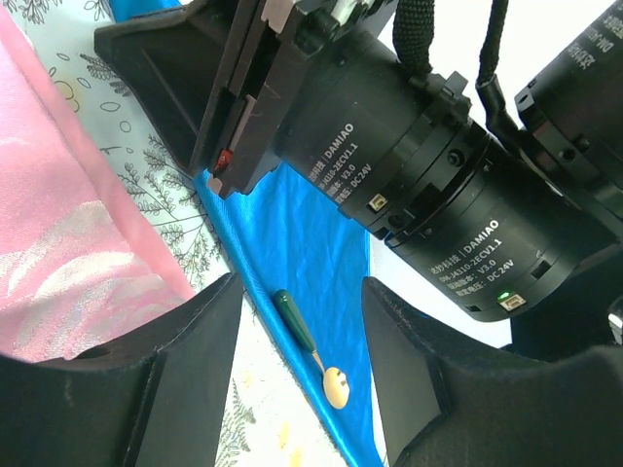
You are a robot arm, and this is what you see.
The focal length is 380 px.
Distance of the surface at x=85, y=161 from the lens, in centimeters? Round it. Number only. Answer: 16
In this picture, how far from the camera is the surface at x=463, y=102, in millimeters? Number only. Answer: 126
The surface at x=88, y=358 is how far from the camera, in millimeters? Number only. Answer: 68
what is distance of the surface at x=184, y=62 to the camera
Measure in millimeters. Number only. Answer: 147
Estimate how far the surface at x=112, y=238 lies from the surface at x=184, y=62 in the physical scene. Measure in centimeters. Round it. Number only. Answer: 8
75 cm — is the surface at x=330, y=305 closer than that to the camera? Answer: Yes.
